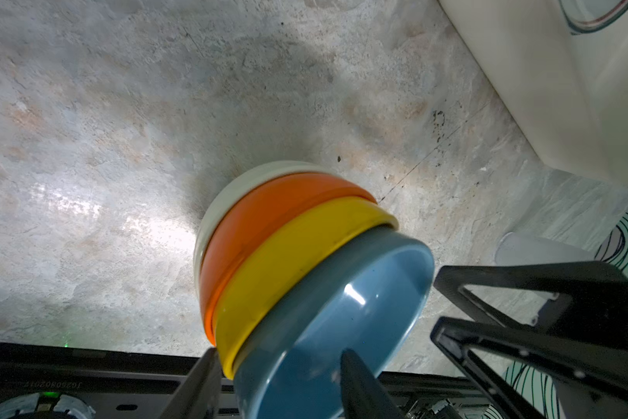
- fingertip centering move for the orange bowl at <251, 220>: 0.011 m left, 0.031 m up
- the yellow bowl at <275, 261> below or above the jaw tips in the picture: above
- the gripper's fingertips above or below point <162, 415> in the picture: above
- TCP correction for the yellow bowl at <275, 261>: 0.000 m left, 0.023 m up
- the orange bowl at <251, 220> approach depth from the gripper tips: 0.043 m
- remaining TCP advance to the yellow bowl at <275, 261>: 0.024 m
